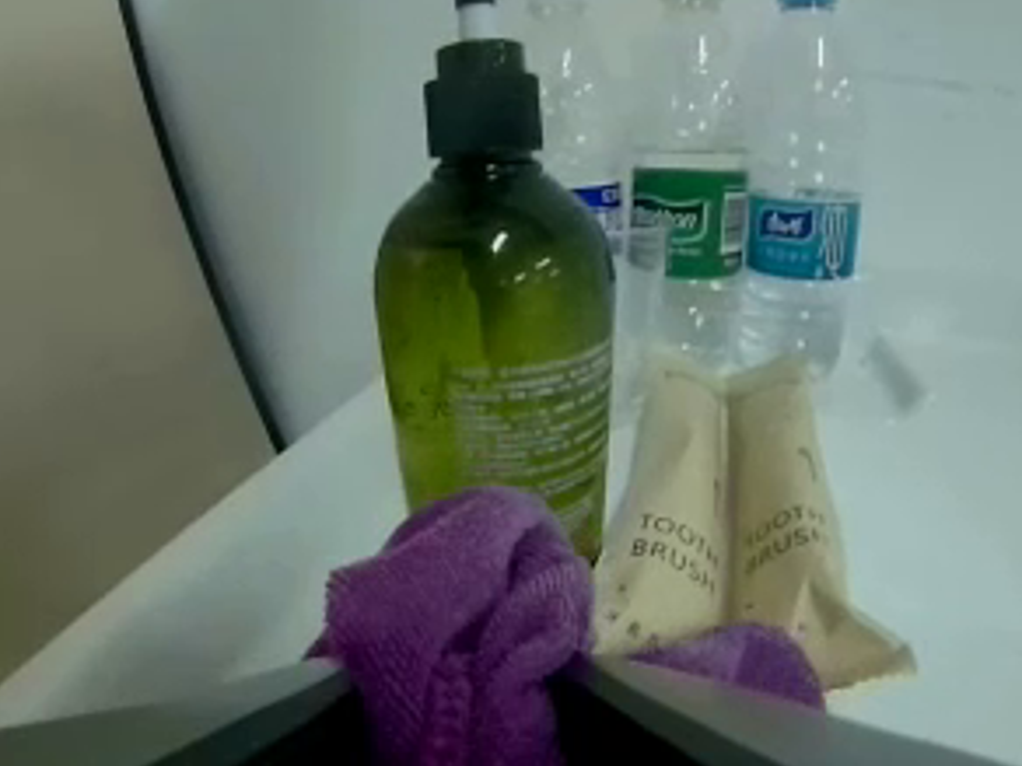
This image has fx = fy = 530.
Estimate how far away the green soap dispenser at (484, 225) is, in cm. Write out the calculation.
True size ~ 4.7 cm
Edge pixels: (384, 236), (590, 215)
Apparent size = sqrt((590 - 384)**2 + (236 - 215)**2) = 207 px
Depth = focal length * true size / apparent size = 530 * 4.7 / 207 = 12.0 cm
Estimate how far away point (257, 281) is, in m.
0.51
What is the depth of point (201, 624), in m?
0.14
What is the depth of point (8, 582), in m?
0.33
